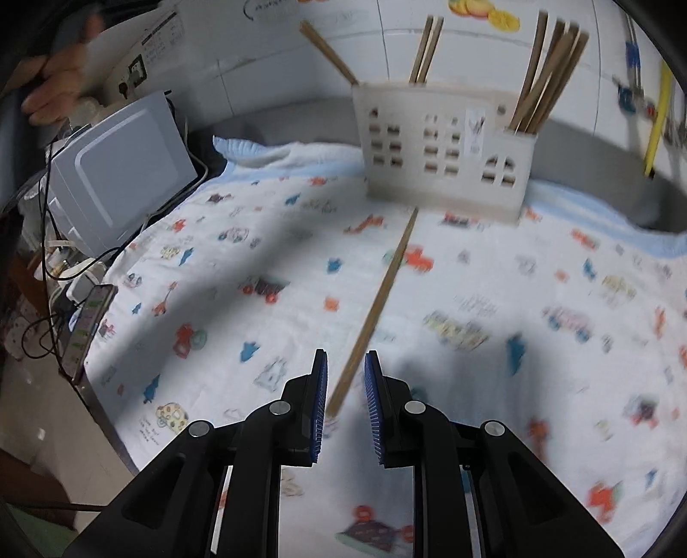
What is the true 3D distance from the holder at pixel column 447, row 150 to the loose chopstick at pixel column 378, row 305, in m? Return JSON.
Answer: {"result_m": 0.169}
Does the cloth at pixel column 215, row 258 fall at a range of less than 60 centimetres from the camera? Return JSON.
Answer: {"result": true}
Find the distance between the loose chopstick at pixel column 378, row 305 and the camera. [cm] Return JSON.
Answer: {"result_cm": 20.7}
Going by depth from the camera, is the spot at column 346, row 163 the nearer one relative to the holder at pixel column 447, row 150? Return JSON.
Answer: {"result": false}
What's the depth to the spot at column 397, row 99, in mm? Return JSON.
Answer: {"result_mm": 202}
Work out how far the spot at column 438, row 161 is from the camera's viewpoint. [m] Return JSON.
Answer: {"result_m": 0.235}
